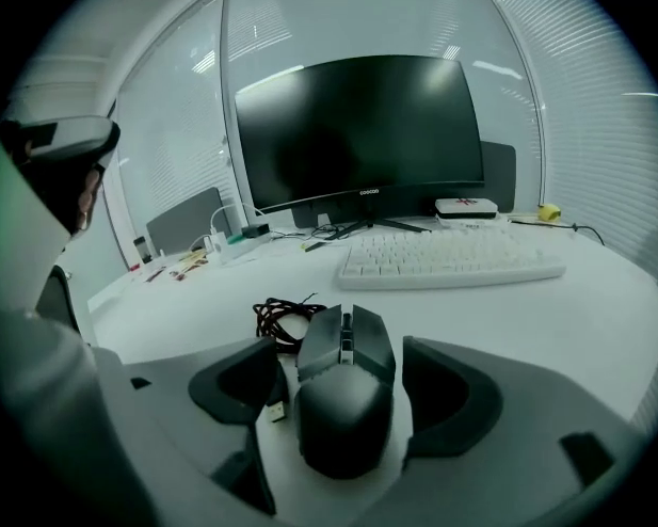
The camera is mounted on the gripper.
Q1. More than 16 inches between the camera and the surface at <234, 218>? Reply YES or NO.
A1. YES

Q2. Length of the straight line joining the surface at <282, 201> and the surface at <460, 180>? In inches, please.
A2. approximately 18.0 inches

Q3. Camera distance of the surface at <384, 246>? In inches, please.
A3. approximately 10.2 inches

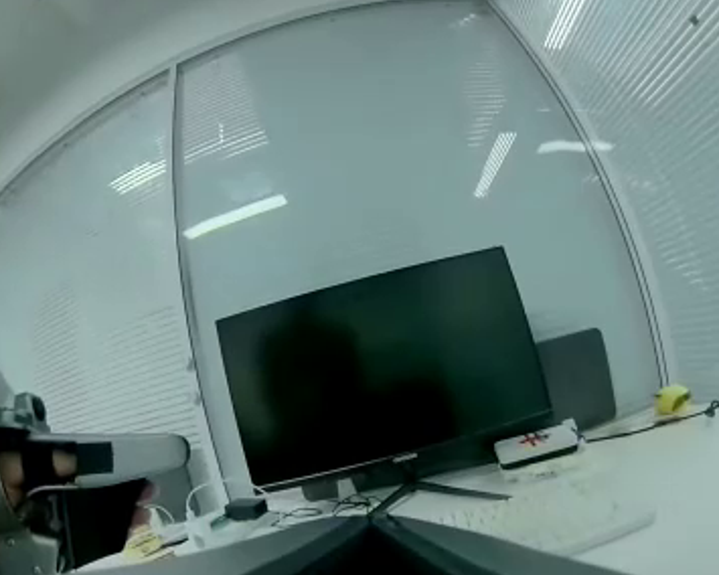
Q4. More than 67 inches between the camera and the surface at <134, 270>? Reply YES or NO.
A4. NO

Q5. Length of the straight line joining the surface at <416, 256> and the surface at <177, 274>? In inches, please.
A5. approximately 26.1 inches

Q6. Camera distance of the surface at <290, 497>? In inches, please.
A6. approximately 24.7 inches

